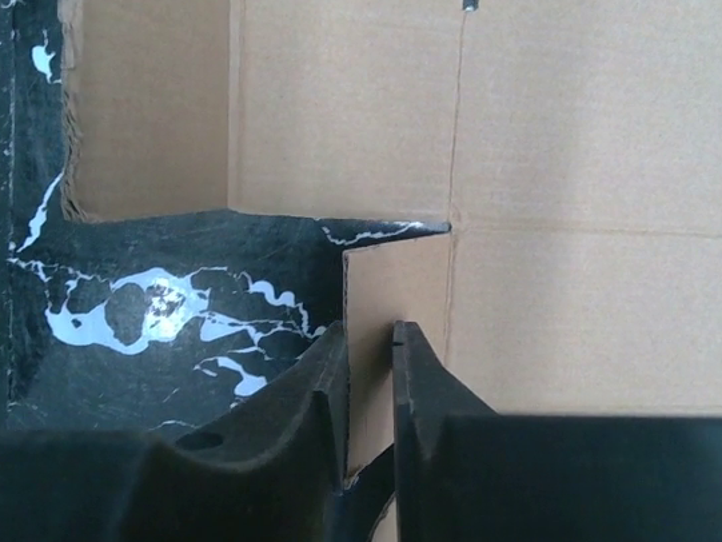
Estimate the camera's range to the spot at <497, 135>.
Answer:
16.7cm
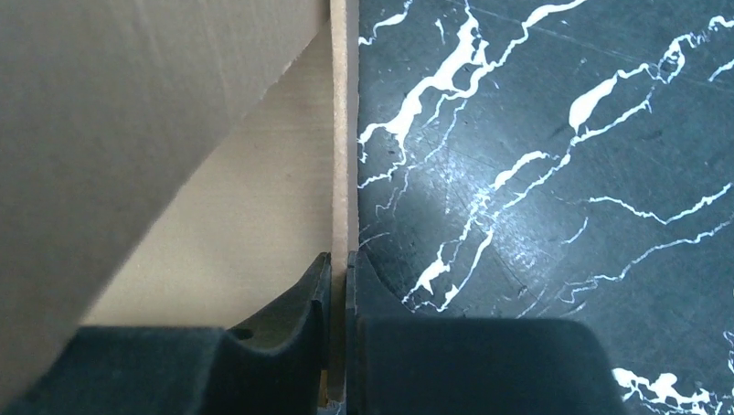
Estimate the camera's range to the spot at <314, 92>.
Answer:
18.2cm
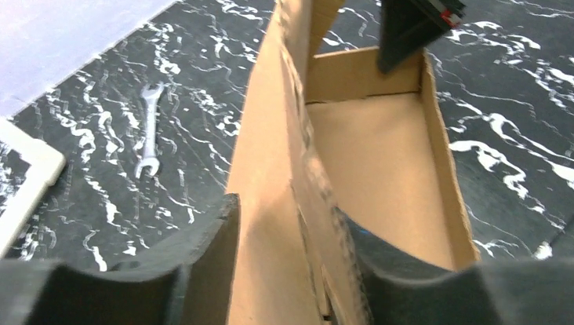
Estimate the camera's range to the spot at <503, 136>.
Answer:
33.8cm
